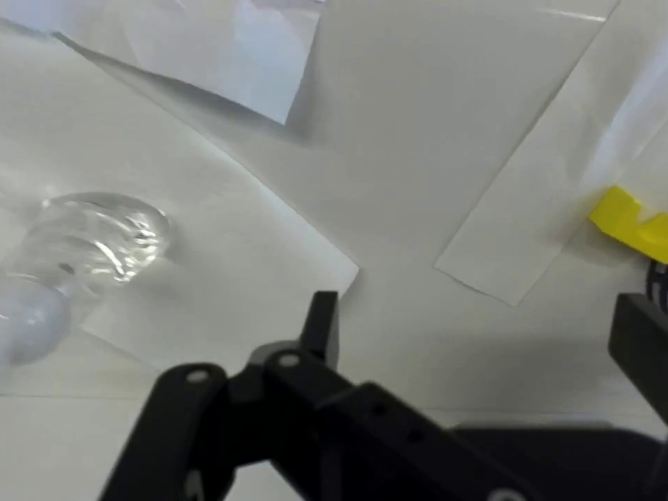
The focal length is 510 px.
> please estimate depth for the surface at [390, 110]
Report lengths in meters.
Around 0.330m.
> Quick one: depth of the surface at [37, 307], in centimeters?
Around 26.1cm.
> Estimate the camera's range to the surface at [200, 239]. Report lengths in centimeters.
Around 37.0cm.
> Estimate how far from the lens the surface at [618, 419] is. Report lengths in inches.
Around 18.2in.
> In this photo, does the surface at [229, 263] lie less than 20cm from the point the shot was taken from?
Nope.
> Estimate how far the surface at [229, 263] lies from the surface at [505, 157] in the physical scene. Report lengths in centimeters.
Around 21.0cm.
